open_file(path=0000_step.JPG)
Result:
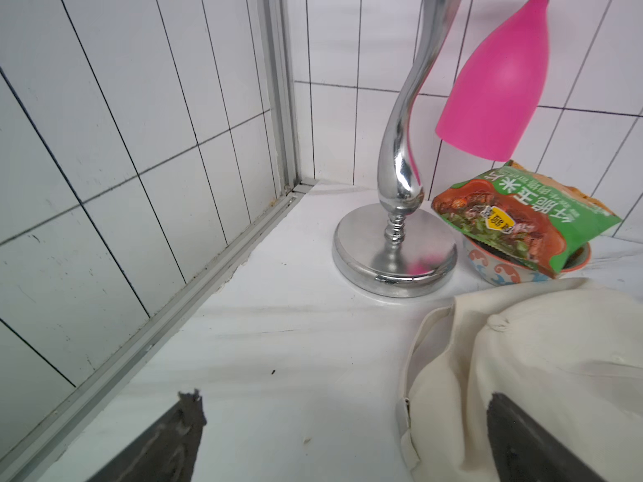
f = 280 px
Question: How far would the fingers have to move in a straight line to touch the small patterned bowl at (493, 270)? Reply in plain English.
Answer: Looks like 22.3 centimeters.

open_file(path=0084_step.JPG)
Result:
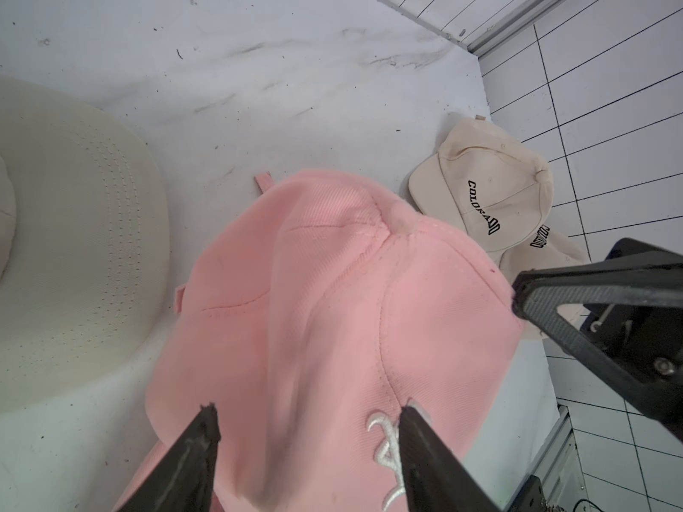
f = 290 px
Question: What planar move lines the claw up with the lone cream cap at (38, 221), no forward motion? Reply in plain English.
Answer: I'd say 14.4 centimeters left and 3.3 centimeters up.

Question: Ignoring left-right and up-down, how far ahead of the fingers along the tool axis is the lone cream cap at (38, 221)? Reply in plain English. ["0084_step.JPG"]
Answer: Around 8.5 centimeters to go.

